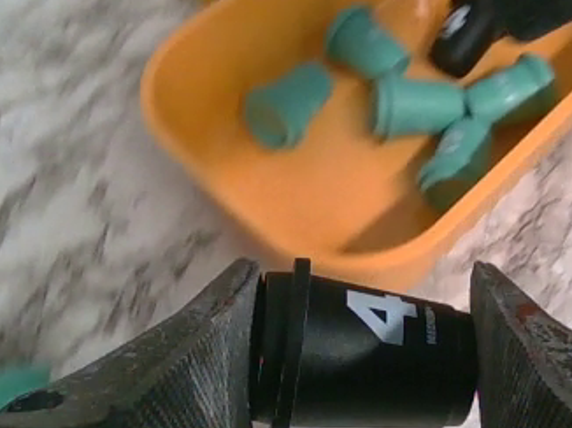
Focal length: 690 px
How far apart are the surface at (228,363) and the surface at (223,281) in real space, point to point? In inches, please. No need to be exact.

Somewhere around 1in.

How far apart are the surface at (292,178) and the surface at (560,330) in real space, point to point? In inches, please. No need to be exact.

Somewhere around 10in.

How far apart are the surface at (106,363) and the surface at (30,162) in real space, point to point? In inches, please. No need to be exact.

Somewhere around 12in.

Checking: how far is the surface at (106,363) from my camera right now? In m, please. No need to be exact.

Roughly 0.10m.

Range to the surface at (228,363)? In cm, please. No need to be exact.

About 11cm.

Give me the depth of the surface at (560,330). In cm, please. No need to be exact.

It's 10cm away.

